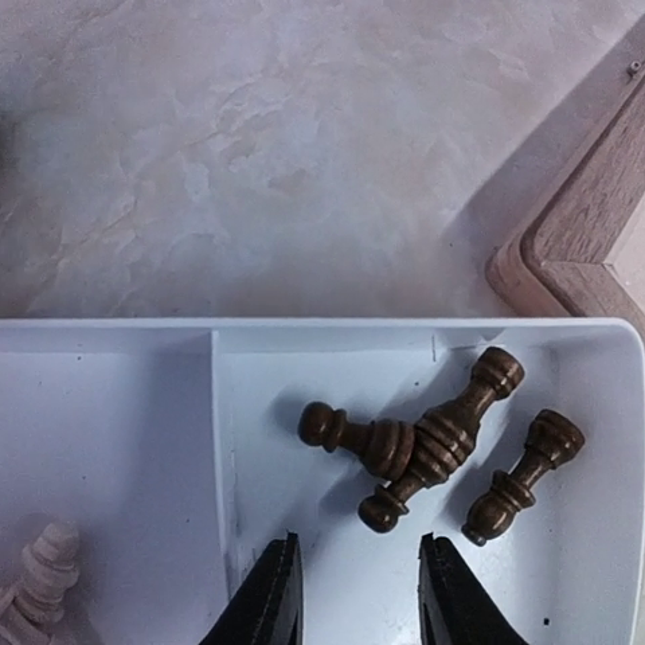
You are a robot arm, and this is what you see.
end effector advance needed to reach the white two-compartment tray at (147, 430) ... 28 mm.
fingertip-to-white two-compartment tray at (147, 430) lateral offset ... Left 55 mm.
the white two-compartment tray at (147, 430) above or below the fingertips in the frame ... Above.
